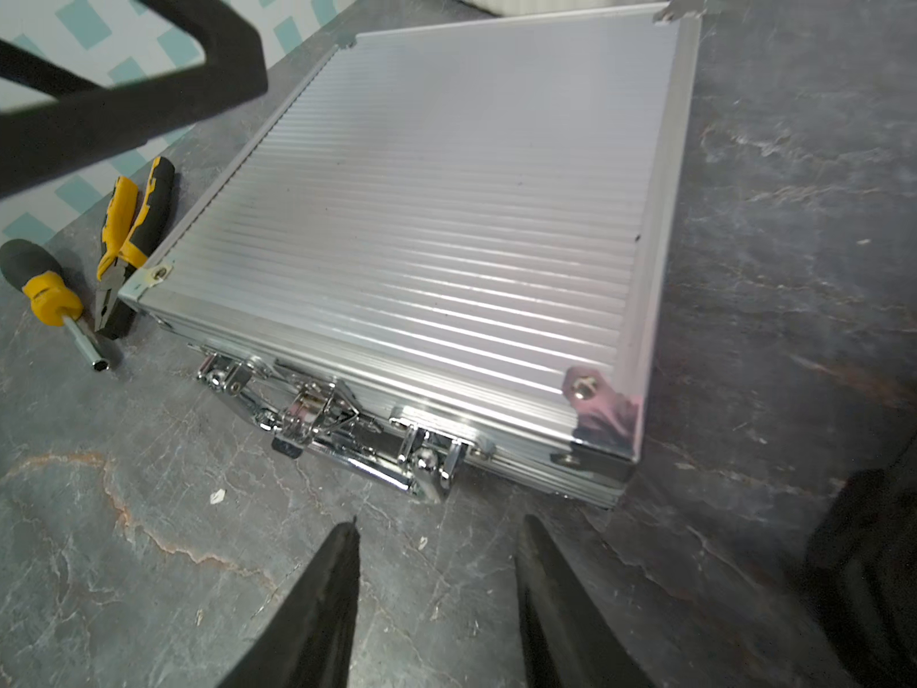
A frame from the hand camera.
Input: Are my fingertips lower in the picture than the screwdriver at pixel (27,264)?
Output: Yes
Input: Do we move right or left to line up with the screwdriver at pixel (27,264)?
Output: Left
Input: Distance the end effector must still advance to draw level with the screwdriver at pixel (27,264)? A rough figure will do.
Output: 220 mm
